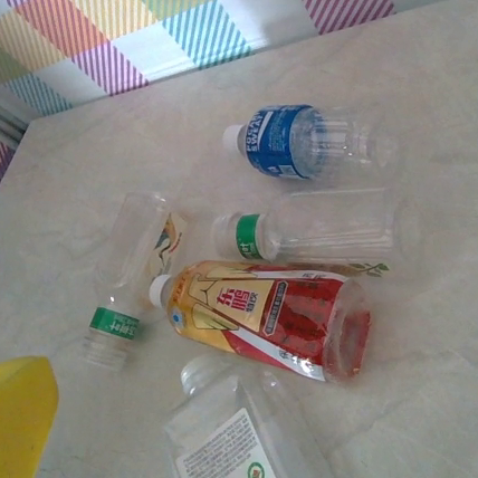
[request] Stitching this image onto the right end of a panorama, would the green cap at pixel x=132, y=277 sit nearer the stitch line than the far edge?
[reply] Yes.
[request] If you slide a sheet of paper up over the printed photo from its bottom edge, which of the red-and-orange bottle at pixel x=271, y=316 or the blue-labelled bottle at pixel x=294, y=143 gets hidden first?
[reply] The red-and-orange bottle.
[request] With sorted(objs, key=lambda o: o.x), would the green cap at pixel x=132, y=277 appear before or after a detection at the image's centre column?
[reply] Before.
[request] Scanning the photo from top to bottom, which of the blue-labelled bottle at pixel x=294, y=143 or the red-and-orange bottle at pixel x=271, y=316 would you reach first?
[reply] The blue-labelled bottle.
